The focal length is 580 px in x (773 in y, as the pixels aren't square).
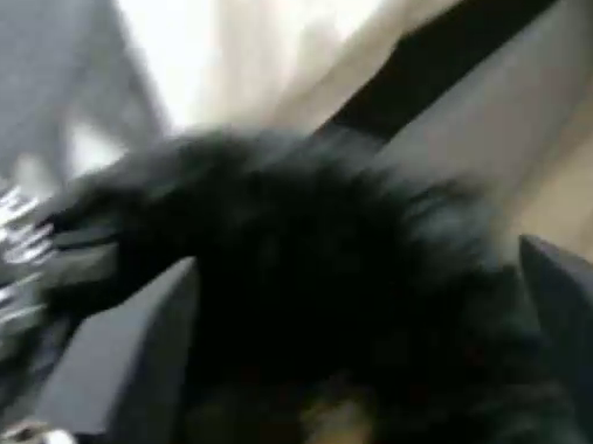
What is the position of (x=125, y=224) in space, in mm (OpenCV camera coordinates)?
(-77, 1, 262)

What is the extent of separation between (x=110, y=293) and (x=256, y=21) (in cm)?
40.5

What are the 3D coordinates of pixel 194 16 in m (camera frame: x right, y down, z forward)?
(-0.102, -0.156, 0.584)

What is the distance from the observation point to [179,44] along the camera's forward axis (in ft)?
1.896

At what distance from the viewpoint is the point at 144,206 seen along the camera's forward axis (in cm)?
26.0

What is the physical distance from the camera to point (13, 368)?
0.826 feet

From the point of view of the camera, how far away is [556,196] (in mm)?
963

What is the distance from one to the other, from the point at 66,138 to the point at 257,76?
0.669 feet

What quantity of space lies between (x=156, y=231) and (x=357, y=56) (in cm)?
48.7

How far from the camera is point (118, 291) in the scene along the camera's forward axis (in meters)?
0.263

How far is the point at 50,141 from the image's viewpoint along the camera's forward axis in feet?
1.752

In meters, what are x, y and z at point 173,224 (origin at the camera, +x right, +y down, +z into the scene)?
(-0.056, 0.001, 0.263)

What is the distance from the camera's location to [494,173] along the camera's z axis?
96.8 cm

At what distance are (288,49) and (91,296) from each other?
42.7cm

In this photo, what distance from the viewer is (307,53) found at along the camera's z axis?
2.150ft

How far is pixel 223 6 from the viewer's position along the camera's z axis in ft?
1.965
